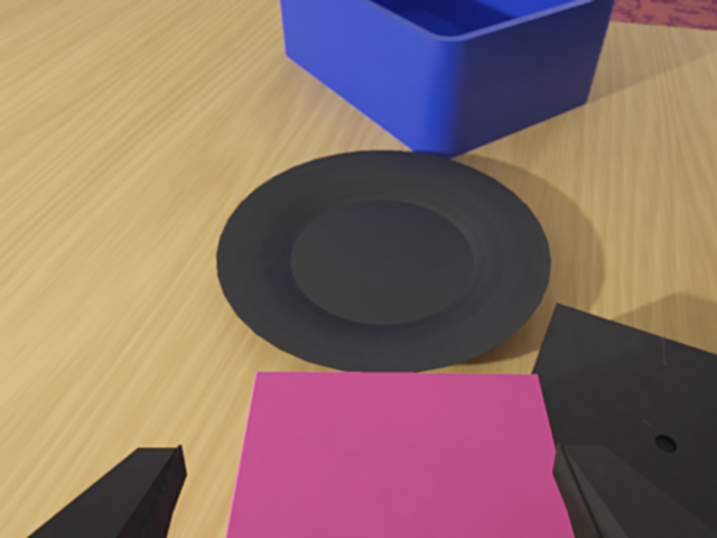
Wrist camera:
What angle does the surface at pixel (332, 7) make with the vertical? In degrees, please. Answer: 0
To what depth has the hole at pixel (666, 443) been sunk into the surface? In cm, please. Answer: 0.3
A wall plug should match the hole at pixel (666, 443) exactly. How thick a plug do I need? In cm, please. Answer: 0.8
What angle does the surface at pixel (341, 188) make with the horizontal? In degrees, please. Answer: 22
